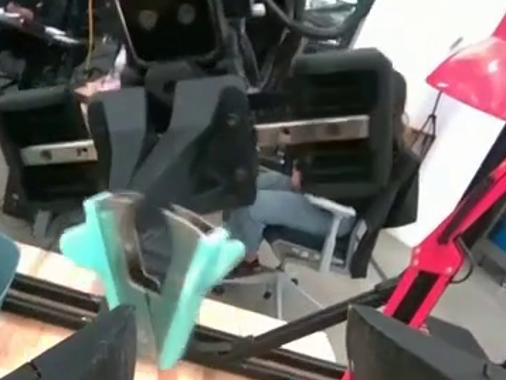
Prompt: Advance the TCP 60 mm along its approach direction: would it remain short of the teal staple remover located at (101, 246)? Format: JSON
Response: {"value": false}

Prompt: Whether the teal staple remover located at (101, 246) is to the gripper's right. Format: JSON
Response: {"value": false}

